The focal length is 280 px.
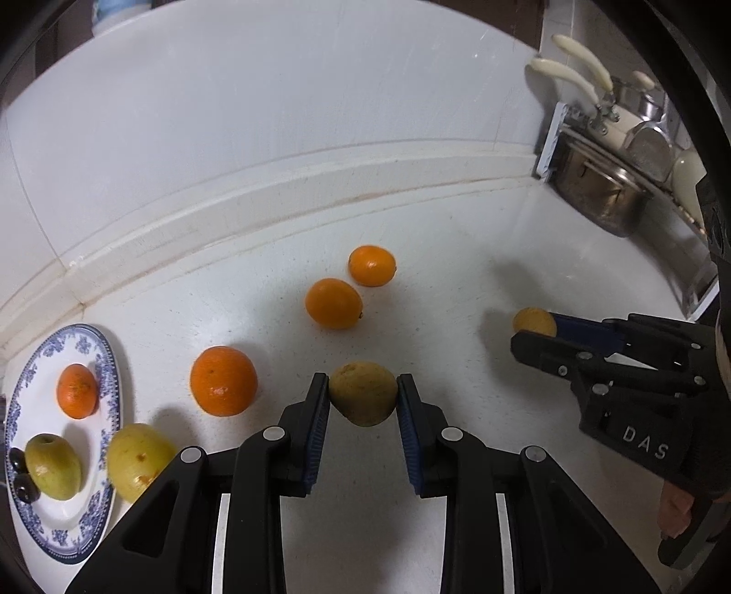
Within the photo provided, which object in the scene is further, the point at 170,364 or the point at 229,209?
the point at 229,209

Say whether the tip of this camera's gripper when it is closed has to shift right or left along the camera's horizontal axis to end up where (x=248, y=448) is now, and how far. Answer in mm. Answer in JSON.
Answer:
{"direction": "left", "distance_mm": 33}

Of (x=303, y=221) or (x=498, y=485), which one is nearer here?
(x=498, y=485)

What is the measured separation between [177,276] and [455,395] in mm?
248

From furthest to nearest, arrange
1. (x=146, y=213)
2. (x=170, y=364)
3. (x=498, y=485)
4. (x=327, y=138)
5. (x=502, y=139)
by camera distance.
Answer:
(x=502, y=139) > (x=327, y=138) > (x=146, y=213) > (x=170, y=364) > (x=498, y=485)

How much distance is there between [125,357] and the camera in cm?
16.0

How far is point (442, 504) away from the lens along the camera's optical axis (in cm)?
11.9

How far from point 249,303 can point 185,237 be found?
0.351 ft

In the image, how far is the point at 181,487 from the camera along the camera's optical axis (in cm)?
5.1

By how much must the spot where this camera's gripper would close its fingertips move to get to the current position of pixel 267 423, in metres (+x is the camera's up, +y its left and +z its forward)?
(-0.030, 0.054, 0.014)

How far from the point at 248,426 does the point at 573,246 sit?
1.294 ft

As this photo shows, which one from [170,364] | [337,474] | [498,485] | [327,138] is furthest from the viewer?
[327,138]

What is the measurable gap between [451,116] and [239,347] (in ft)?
1.129

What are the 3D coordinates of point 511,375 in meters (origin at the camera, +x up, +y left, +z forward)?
(-0.044, -0.101, 0.169)

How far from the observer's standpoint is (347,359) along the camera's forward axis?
174mm

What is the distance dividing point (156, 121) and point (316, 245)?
0.618 ft

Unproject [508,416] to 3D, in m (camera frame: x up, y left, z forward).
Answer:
(-0.067, -0.091, 0.150)

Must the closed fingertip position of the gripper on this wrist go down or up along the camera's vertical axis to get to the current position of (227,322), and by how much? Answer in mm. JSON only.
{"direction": "up", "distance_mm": 26}

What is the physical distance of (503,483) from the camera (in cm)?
6.3

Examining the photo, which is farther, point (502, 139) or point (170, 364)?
point (502, 139)

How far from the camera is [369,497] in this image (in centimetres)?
12.2

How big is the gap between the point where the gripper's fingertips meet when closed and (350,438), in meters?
0.038

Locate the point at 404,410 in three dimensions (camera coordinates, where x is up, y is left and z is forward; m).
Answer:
(-0.037, -0.015, 0.098)

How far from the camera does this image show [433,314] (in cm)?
20.0

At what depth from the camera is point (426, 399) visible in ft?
0.521

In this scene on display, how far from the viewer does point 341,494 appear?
12.2 centimetres

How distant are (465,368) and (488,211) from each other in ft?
0.734
